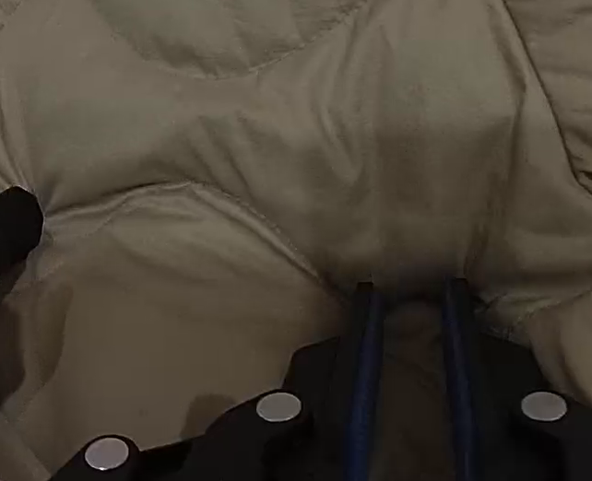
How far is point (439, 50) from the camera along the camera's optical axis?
10.0 centimetres

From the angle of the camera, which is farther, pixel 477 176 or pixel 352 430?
pixel 477 176

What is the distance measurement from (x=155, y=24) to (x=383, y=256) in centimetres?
7.5

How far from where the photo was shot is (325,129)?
110 millimetres

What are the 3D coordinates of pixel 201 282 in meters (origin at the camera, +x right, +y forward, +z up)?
(-0.020, 0.119, -0.009)

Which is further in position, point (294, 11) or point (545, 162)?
point (294, 11)

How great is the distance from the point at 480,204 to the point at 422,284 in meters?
0.021

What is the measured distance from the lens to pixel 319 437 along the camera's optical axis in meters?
0.078

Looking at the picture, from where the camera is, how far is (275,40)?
0.115 metres

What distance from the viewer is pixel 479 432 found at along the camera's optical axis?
75 mm

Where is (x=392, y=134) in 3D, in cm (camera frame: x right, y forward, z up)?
(1.8, 10.5, 2.0)

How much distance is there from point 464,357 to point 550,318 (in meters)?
0.016

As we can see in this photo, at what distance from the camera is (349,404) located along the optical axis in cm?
8.2

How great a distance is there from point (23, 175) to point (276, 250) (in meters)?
0.076

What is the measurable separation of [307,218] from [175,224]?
30 mm

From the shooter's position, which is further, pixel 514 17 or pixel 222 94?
pixel 222 94

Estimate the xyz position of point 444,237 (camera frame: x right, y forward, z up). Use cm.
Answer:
(2.8, 10.4, 0.0)

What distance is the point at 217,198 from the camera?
0.122m

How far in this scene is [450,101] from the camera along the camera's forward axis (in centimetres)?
9.9

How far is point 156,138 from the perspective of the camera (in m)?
0.122

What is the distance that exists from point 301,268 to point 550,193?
52 mm
